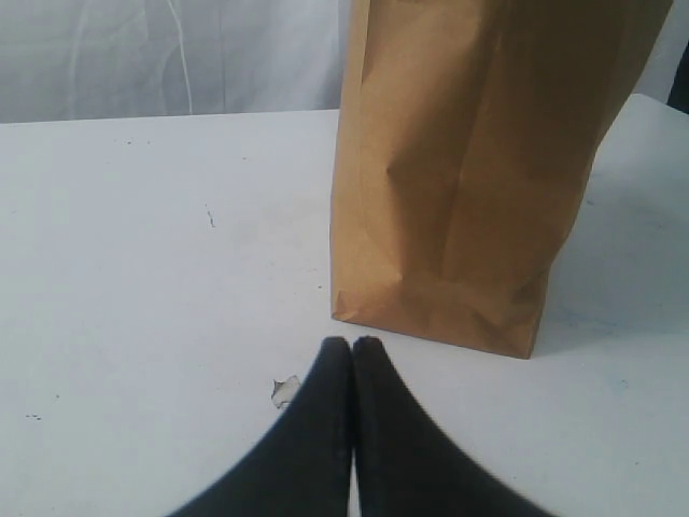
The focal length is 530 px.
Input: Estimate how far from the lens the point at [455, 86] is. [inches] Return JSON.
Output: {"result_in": 10.2}
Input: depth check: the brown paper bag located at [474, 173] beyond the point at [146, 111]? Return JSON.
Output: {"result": false}
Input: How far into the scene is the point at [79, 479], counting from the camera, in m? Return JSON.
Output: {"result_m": 0.261}
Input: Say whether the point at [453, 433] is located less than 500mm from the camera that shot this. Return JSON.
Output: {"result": true}
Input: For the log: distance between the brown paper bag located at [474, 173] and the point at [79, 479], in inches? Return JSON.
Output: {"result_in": 10.0}
